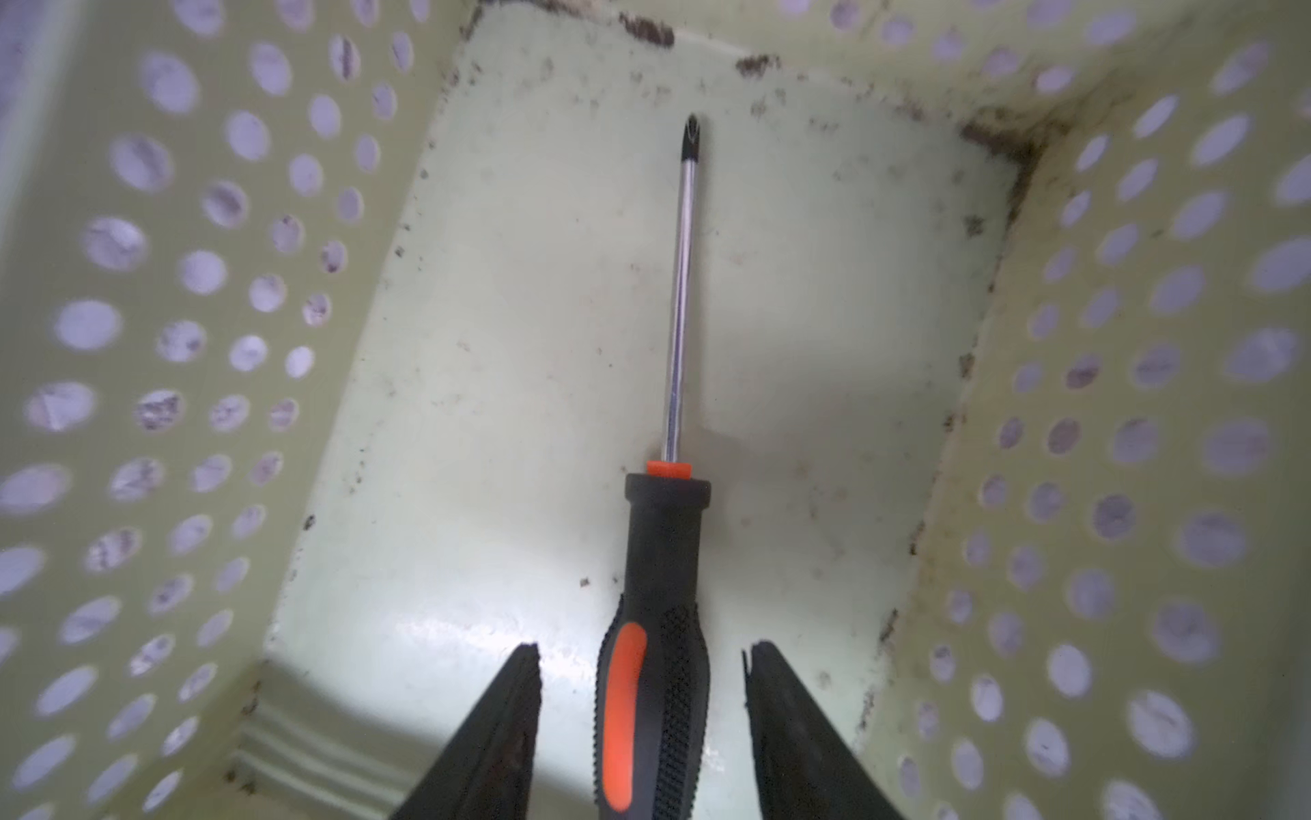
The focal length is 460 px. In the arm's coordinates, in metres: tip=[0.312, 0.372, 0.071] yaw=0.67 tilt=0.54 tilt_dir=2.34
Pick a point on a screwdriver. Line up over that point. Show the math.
Screwdriver: pixel (656, 568)
Going straight down, the gripper lands at: (655, 620)
Gap right in the image ≈ -0.001 m
Gap up in the image ≈ 0.012 m
Image right, in the arm's axes = (cos(yaw), sin(yaw)) = (cos(0.67), sin(0.67)) = (0.784, 0.621)
Image up, in the arm's axes = (-sin(yaw), cos(yaw)) = (-0.621, 0.784)
Move = gap right * image right + gap up * image up = -0.001 * (0.784, 0.621) + 0.012 * (-0.621, 0.784) = (-0.008, 0.009) m
Target = tip + move = (0.312, 0.372) + (-0.008, 0.009) = (0.304, 0.381) m
Length of the move = sqrt((-0.008)^2 + 0.009^2) = 0.012 m
Lined up to begin with (within 0.02 m)? 0.012 < 0.02, so yes
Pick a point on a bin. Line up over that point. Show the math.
Bin: pixel (212, 297)
Going straight down, the gripper lands at: (655, 620)
Gap right in the image ≈ -0.100 m
Gap up in the image ≈ 0.074 m
Image right, in the arm's axes = (cos(yaw), sin(yaw)) = (cos(0.67), sin(0.67)) = (0.784, 0.621)
Image up, in the arm's axes = (-sin(yaw), cos(yaw)) = (-0.621, 0.784)
Move = gap right * image right + gap up * image up = -0.100 * (0.784, 0.621) + 0.074 * (-0.621, 0.784) = (-0.124, -0.004) m
Target = tip + move = (0.312, 0.372) + (-0.124, -0.004) = (0.188, 0.368) m
Length of the move = sqrt((-0.124)^2 + (-0.004)^2) = 0.124 m
Lined up to begin with (within 0.02 m)? 0.124 >= 0.02, so no
